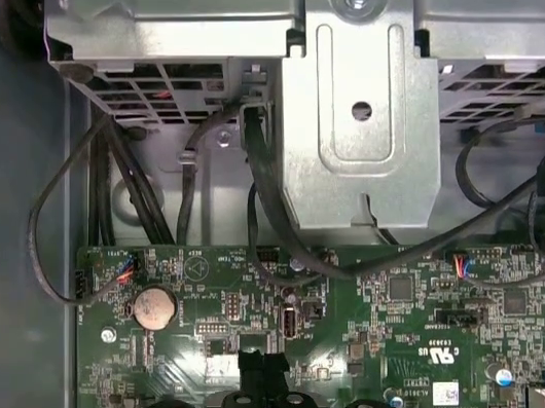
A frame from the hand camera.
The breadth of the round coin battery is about 0.02 m.
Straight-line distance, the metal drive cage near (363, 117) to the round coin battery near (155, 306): 0.13 m.
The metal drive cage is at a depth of 0.12 m.
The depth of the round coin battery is 0.20 m.
